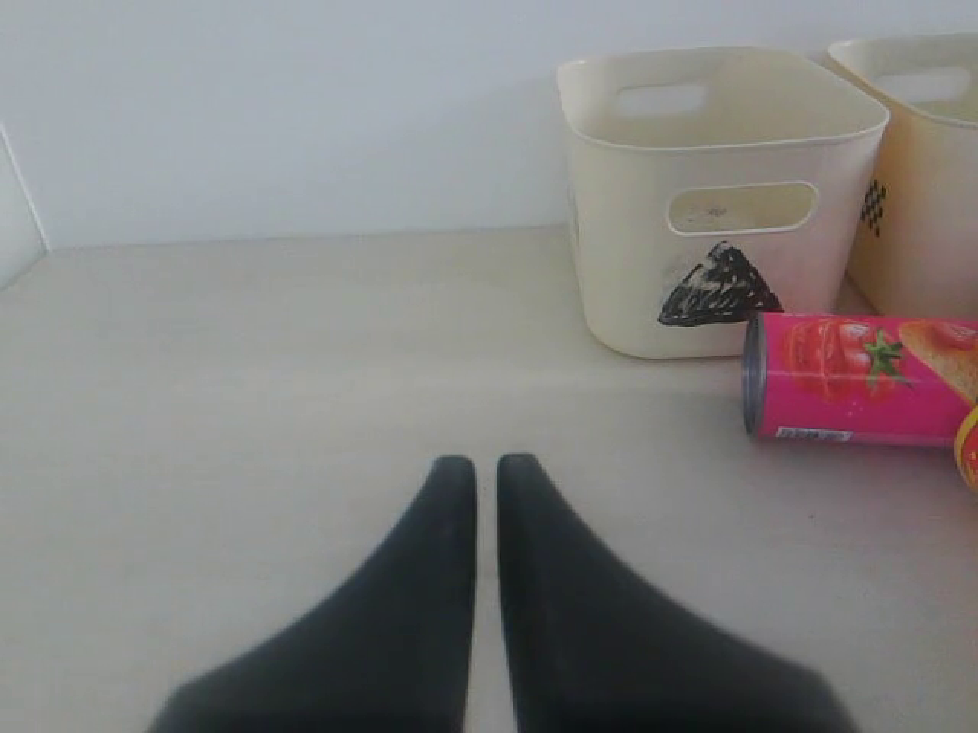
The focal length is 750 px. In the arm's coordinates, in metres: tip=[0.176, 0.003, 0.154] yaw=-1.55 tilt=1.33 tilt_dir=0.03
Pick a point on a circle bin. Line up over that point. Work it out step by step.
Circle bin: at (722, 161)
Where the gripper would land: below the picture
Gap right in the picture ≈ 0.120 m
Gap up in the picture ≈ 0.300 m
Picture right, in the arm's axes = (cos(yaw), sin(yaw)) = (cos(-1.55), sin(-1.55)) = (0.021, -1.000)
Picture up, in the arm's axes = (-sin(yaw), cos(yaw)) = (1.000, 0.021)
Move = gap right × picture right + gap up × picture up = 0.120 × (0.021, -1.000) + 0.300 × (1.000, 0.021) = (0.303, -0.114) m
Target = tip + move = (0.176, 0.003) + (0.303, -0.114) = (0.479, -0.111) m
Distance to move = √(0.303² + (-0.114)²) = 0.324 m
Lined up to begin with (within 0.02 m)? 0.324 ≥ 0.02, so no
